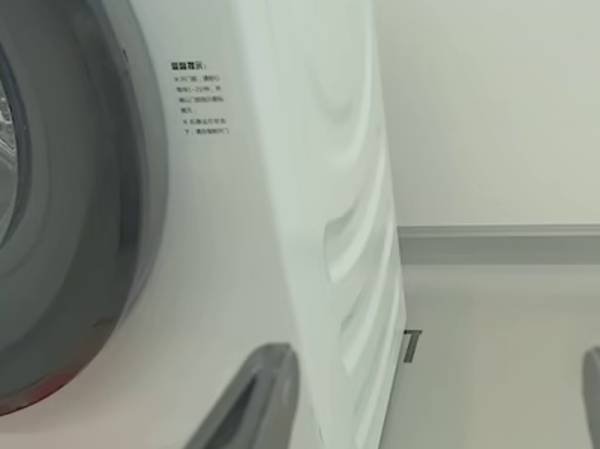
Operator: For point (x=544, y=280) and point (x=322, y=161), whose distance to the camera is larger?
Robot: point (x=544, y=280)
Operator: How much distance separates the camera from point (x=343, y=385)? (Unit: centimeters)
Robot: 63.6
Operator: How far is point (x=548, y=379) from me, looking through this camera? (Unit: centimeters)
Robot: 87.6
Operator: How far away from the viewer does point (x=565, y=268) sit? (Unit: centimeters)
Robot: 115.6
Operator: What is the depth value of point (x=215, y=147)? (Unit: centimeters)
Robot: 48.9
Operator: Depth of point (x=402, y=40) from the viewer? (Unit: centimeters)
Robot: 106.1
Operator: Based on this photo, what's the distance between point (x=215, y=147) and point (x=402, y=40)? (Unit: centimeters)
Robot: 63.8
Operator: need distance point (x=322, y=161) to point (x=544, y=280)
(Unit: centimeters)
Robot: 65.0
